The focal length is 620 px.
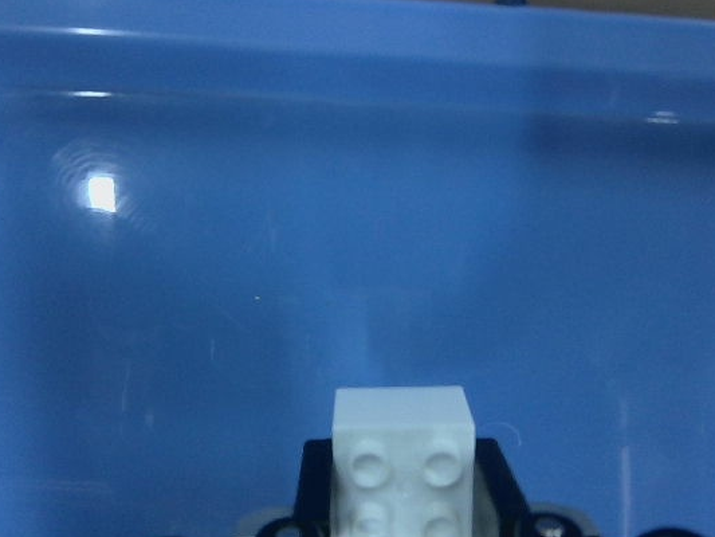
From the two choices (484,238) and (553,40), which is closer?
(553,40)

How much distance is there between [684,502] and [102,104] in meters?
0.225

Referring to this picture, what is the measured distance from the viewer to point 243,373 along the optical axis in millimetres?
193

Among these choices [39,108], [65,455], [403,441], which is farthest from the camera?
[65,455]

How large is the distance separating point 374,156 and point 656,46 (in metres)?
0.077

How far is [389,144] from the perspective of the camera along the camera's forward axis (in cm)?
18.0

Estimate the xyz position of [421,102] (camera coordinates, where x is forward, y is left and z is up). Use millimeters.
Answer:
(177, -18, 47)

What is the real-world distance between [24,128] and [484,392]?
0.157 m

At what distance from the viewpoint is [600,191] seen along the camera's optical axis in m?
0.186

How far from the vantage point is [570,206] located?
0.187 m

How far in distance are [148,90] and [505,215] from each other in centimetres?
10.9

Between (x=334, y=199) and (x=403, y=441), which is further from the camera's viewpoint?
(x=334, y=199)

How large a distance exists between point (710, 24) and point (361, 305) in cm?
11.8

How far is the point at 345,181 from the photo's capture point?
0.181 m

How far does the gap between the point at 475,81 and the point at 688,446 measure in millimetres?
140

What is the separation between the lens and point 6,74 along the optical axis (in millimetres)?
166

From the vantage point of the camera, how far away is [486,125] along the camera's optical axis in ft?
0.591

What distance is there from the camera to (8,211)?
0.177 meters

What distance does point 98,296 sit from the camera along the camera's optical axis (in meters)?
0.185

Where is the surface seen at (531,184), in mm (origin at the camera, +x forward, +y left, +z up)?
(185, -52, 25)

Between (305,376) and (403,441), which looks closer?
(403,441)

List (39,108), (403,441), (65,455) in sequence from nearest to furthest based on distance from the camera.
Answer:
(403,441), (39,108), (65,455)

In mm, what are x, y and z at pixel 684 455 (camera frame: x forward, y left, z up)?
(208, -109, -62)
